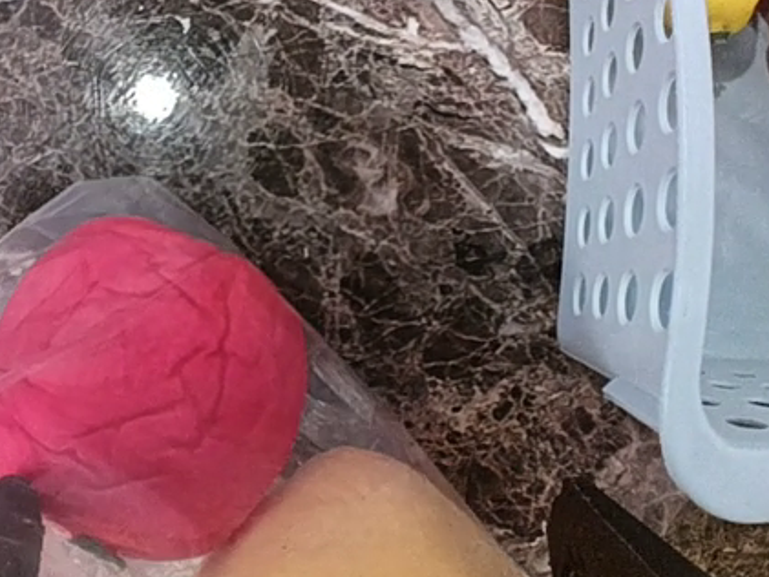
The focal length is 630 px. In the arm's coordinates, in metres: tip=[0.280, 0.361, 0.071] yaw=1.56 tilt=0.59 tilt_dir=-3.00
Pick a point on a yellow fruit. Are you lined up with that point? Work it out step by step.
Yellow fruit: pixel (357, 554)
Spot straight below the gripper: (302, 502)
Offset right in the image ≈ 0.010 m
Offset up in the image ≈ -0.008 m
Image right, in the arm's axes = (cos(yaw), sin(yaw)) = (cos(1.56), sin(1.56)) = (0.011, 1.000)
Image up, in the arm's axes = (-sin(yaw), cos(yaw)) = (-1.000, 0.011)
Move = offset right × image right + offset up × image up = 0.010 × (0.011, 1.000) + (-0.008) × (-1.000, 0.011) = (0.008, 0.010) m
Target = tip + move = (0.280, 0.361) + (0.008, 0.010) = (0.288, 0.371) m
Distance to move = √(0.008² + 0.010²) = 0.013 m
Lined up (within 0.02 m)? 0.013 < 0.02, so yes
